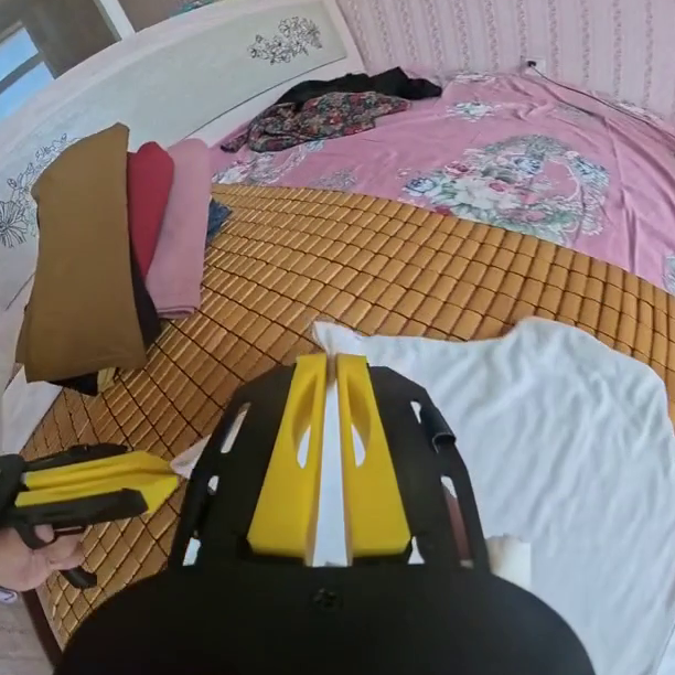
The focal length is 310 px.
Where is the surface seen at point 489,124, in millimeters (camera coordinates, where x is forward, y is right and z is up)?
(628, 383, 541)

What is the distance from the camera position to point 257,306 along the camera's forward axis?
421mm

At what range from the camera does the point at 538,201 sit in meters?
0.421

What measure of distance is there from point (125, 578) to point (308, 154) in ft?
2.938

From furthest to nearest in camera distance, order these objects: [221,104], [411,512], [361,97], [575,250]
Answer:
[221,104] → [361,97] → [575,250] → [411,512]

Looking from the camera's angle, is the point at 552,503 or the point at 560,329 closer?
the point at 552,503

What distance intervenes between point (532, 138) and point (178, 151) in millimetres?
741

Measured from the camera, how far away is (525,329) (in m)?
0.283

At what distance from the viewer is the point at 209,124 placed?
90.7 cm

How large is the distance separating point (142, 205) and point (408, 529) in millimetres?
502

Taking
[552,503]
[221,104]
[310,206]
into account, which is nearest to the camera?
[552,503]

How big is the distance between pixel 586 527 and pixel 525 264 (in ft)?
1.006

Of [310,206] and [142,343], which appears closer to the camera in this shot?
[142,343]

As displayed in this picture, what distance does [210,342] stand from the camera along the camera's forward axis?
1.332ft

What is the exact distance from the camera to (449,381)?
0.953ft

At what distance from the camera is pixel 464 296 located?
34.8cm

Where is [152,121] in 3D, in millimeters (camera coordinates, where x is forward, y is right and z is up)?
(775, -598, 721)

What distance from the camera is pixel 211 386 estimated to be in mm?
362

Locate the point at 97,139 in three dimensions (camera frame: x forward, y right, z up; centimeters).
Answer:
(30.0, -32.6, 28.0)

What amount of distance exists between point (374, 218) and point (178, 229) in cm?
31.5

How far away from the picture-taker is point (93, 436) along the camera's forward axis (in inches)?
14.58

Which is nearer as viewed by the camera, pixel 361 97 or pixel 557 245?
pixel 557 245

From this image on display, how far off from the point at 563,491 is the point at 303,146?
90.1 centimetres
